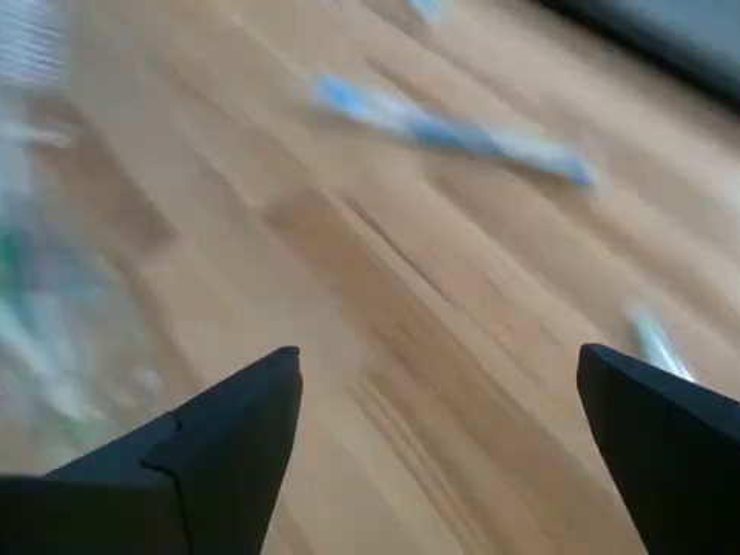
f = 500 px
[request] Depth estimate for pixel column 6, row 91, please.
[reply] Roughly 375 mm from the viewpoint.
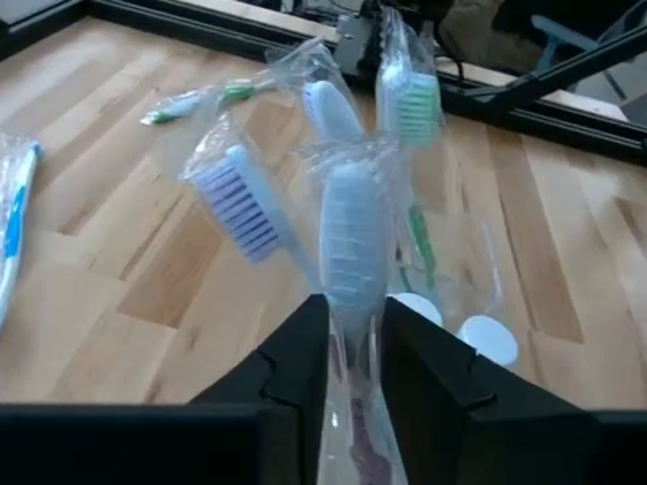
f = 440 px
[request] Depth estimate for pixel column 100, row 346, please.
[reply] Roughly 234 mm from the viewpoint.
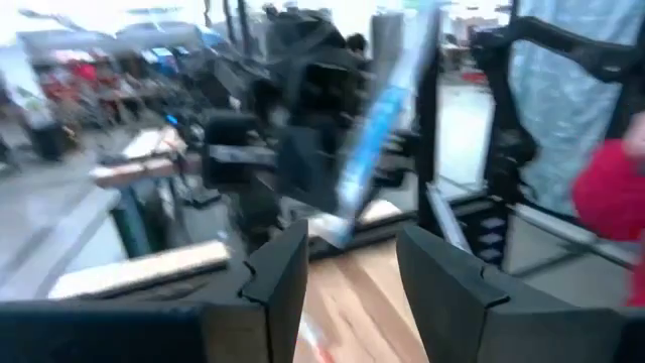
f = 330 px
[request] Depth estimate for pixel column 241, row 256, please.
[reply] Roughly 655 mm from the viewpoint.
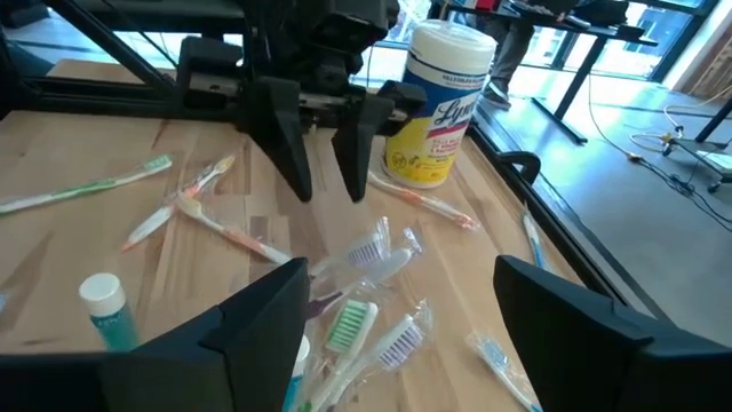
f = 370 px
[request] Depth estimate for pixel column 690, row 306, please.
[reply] Roughly 1825 mm from the viewpoint.
